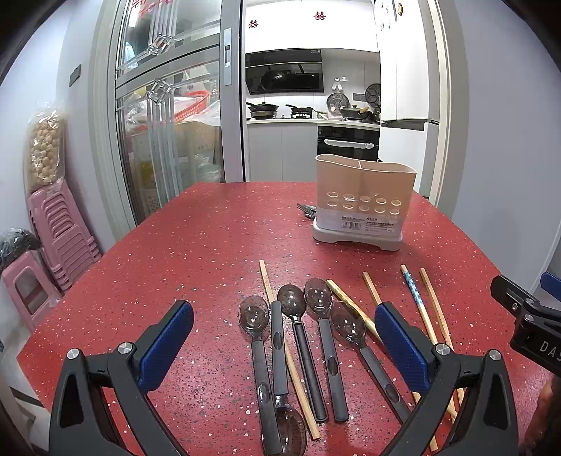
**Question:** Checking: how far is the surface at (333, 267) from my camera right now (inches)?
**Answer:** 11.7

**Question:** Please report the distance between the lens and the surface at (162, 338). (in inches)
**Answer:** 2.8

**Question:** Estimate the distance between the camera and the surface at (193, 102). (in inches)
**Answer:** 26.1

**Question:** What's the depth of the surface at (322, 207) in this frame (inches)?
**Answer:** 13.1

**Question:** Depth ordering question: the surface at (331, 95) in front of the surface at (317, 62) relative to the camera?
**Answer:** no

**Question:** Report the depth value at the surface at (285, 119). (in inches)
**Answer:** 72.8

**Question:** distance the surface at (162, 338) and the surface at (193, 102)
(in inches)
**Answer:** 34.5

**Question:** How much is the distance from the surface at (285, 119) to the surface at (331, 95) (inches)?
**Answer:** 28.4

